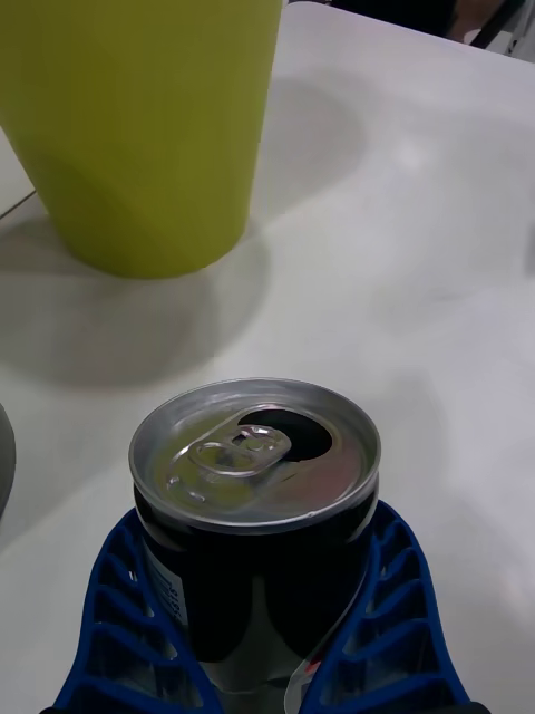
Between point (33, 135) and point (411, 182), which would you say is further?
point (411, 182)

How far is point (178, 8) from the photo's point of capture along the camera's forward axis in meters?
0.183

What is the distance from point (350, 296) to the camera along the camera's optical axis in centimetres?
33.4

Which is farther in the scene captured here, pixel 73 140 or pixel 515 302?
pixel 515 302

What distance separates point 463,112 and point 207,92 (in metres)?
0.405

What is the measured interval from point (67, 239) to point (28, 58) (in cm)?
14.1

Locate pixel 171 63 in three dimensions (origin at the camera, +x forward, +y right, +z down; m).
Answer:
(0.202, -0.044, -0.138)

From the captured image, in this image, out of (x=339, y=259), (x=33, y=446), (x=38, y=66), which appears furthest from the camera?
(x=339, y=259)

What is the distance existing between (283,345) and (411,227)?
176mm

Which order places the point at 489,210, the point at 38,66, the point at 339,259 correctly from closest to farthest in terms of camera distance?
1. the point at 38,66
2. the point at 339,259
3. the point at 489,210

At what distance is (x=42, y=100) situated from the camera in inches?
8.33

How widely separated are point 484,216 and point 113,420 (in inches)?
14.28

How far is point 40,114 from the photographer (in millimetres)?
219

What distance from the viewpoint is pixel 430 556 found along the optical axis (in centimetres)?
23.6

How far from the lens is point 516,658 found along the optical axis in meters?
0.213

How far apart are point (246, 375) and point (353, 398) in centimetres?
7.2

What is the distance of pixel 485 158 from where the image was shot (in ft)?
1.482

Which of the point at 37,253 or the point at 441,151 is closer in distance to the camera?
the point at 37,253

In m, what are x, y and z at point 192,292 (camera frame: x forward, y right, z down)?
(0.326, -0.055, -0.049)

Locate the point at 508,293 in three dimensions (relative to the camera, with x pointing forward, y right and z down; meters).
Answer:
(0.348, 0.194, -0.052)

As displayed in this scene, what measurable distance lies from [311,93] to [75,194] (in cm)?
35.7

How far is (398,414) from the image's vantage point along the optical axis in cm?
28.2

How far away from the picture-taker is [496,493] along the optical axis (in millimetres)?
258
